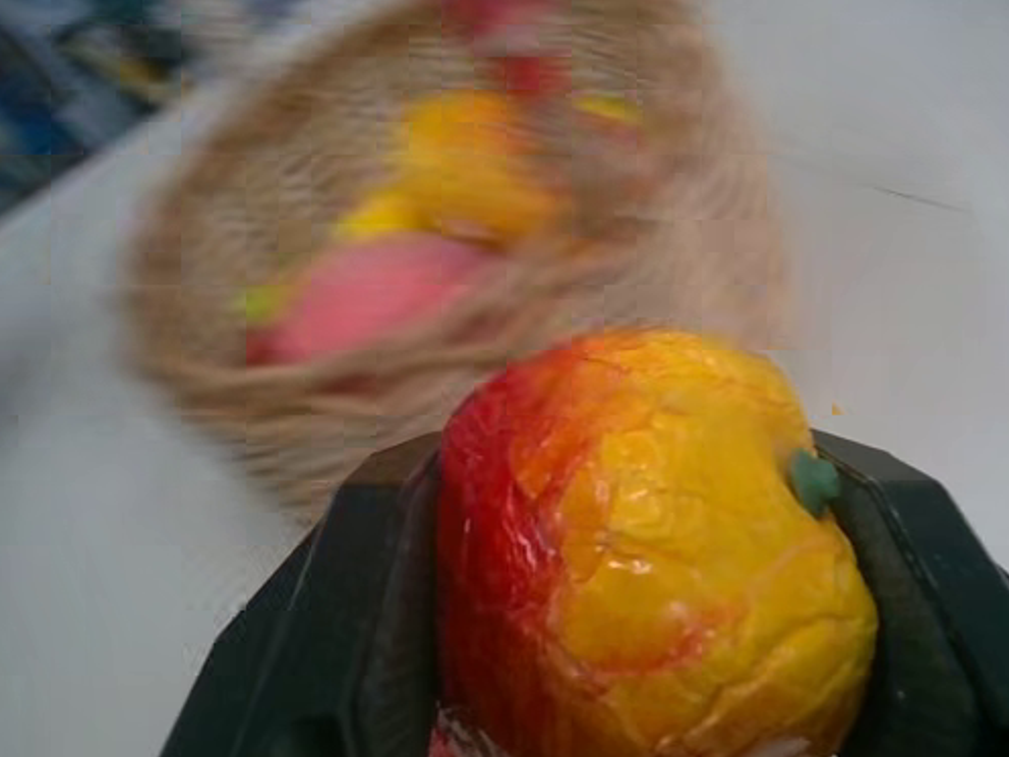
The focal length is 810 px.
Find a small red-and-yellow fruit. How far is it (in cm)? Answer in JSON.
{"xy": [643, 568], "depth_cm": 6.5}
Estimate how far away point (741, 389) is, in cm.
8.2
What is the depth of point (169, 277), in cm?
25.7
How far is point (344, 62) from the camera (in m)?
0.315
